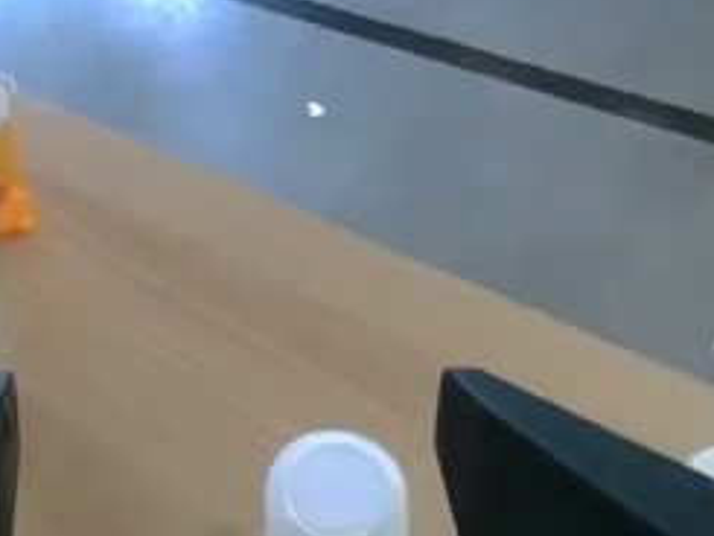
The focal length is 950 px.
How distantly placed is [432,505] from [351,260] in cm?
9.4

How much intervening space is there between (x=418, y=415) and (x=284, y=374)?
4.3 centimetres

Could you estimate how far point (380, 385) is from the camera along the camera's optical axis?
12.05 inches

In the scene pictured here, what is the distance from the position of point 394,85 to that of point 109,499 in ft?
5.571

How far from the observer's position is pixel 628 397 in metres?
0.308

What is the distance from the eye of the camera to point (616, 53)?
198.0 centimetres

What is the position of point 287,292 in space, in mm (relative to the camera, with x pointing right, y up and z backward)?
(-25, -8, -328)

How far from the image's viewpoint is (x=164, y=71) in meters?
1.944

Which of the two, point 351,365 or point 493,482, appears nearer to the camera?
point 493,482

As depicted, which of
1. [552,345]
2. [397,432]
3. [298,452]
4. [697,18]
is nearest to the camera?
[298,452]

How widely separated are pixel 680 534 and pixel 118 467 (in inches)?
9.13

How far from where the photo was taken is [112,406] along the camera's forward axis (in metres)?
0.296

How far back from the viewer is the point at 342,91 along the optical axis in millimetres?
1899

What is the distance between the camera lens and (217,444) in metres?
0.289

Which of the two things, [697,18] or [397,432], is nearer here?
[397,432]

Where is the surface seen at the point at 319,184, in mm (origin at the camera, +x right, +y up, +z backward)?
(-74, 149, -1719)

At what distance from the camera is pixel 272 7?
2.095 meters

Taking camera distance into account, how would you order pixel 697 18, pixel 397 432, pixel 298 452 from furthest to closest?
pixel 697 18
pixel 397 432
pixel 298 452

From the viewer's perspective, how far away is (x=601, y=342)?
0.320m

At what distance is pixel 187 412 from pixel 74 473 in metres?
0.040

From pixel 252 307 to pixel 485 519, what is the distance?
23.0cm

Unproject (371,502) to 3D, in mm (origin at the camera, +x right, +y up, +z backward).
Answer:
(2, -51, -211)
